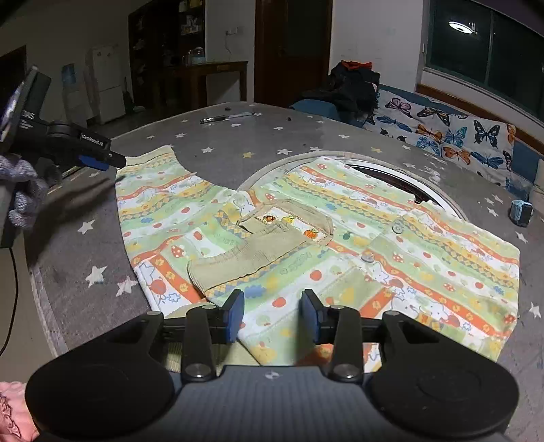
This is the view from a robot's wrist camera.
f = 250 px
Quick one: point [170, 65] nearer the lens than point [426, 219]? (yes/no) no
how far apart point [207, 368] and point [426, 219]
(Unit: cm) roughly 30.4 cm
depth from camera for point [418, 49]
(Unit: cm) roughly 132.1 cm
